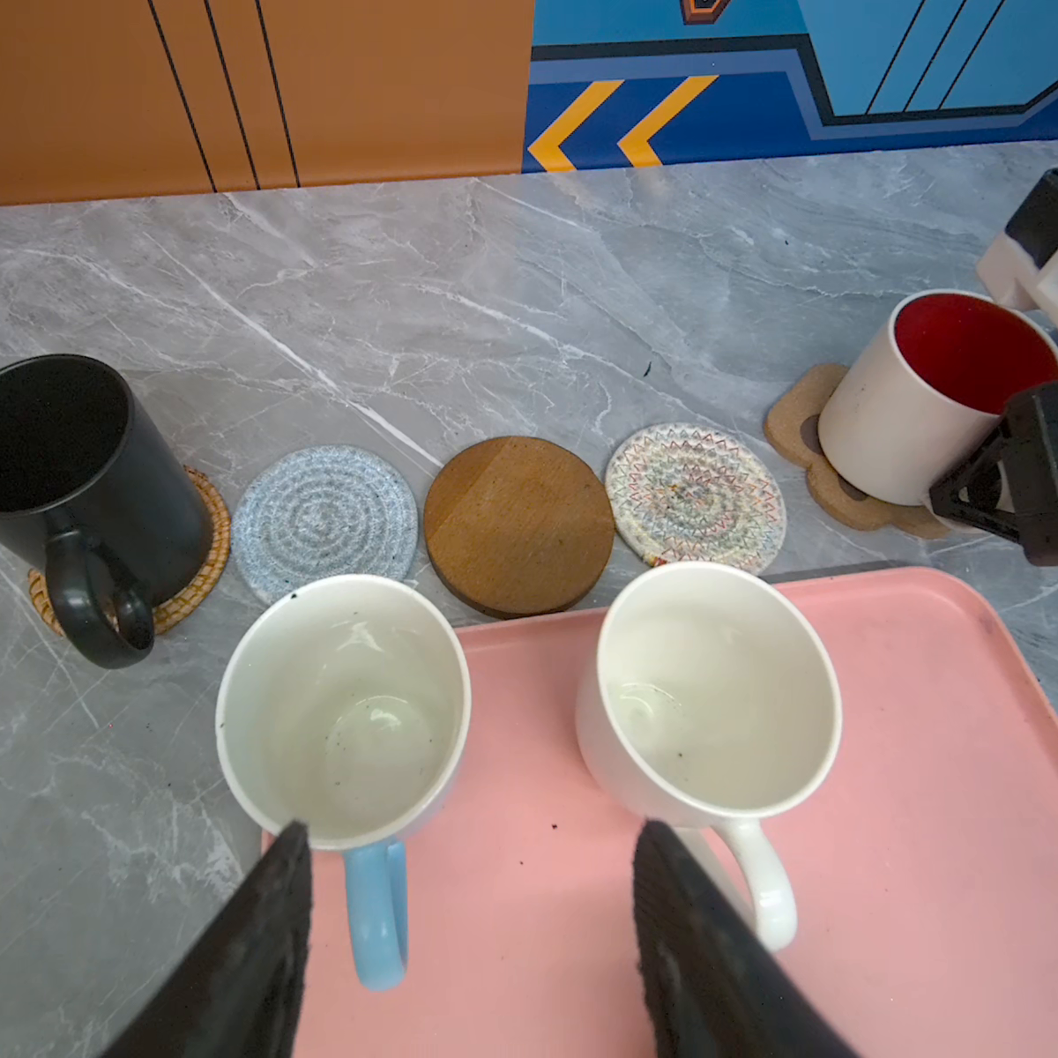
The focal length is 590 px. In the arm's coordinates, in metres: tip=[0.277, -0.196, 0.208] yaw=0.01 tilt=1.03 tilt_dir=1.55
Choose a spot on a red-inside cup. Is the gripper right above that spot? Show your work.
Red-inside cup: pixel (980, 354)
Spot straight below the gripper: (447, 897)
Gap right in the picture ≈ 0.295 m
Gap up in the picture ≈ 0.239 m
Picture right, in the arm's axes = (cos(yaw), sin(yaw)) = (cos(0.01), sin(0.01)) = (1.000, 0.010)
Picture up, in the arm's axes = (-sin(yaw), cos(yaw)) = (-0.010, 1.000)
Move = gap right · picture right + gap up · picture up = 0.295 · (1.000, 0.010) + 0.239 · (-0.010, 1.000) = (0.293, 0.242) m
Target = tip + move = (0.277, -0.196) + (0.293, 0.242) = (0.570, 0.046) m
Length of the move = √(0.293² + 0.242²) = 0.380 m
Lined up (within 0.02 m)? 0.380 ≥ 0.02, so no
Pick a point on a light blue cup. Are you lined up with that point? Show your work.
Light blue cup: pixel (351, 692)
Spot straight below the gripper: (447, 897)
Gap right in the picture ≈ -0.047 m
Gap up in the picture ≈ 0.078 m
Picture right, in the arm's axes = (cos(yaw), sin(yaw)) = (cos(0.01), sin(0.01)) = (1.000, 0.010)
Picture up, in the arm's axes = (-sin(yaw), cos(yaw)) = (-0.010, 1.000)
Move = gap right · picture right + gap up · picture up = -0.047 · (1.000, 0.010) + 0.078 · (-0.010, 1.000) = (-0.048, 0.078) m
Target = tip + move = (0.277, -0.196) + (-0.048, 0.078) = (0.229, -0.118) m
Length of the move = √((-0.048)² + 0.078²) = 0.092 m
Lined up (within 0.02 m)? 0.092 ≥ 0.02, so no
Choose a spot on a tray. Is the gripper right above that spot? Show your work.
Tray: pixel (992, 935)
Spot straight below the gripper: (447, 897)
Gap right in the picture ≈ 0.233 m
Gap up in the picture ≈ -0.015 m
Picture right, in the arm's axes = (cos(yaw), sin(yaw)) = (cos(0.01), sin(0.01)) = (1.000, 0.010)
Picture up, in the arm's axes = (-sin(yaw), cos(yaw)) = (-0.010, 1.000)
Move = gap right · picture right + gap up · picture up = 0.233 · (1.000, 0.010) + (-0.015) · (-0.010, 1.000) = (0.233, -0.013) m
Target = tip + move = (0.277, -0.196) + (0.233, -0.013) = (0.510, -0.209) m
Length of the move = √(0.233² + (-0.013)²) = 0.233 m
Lined up (within 0.02 m)? 0.233 ≥ 0.02, so no
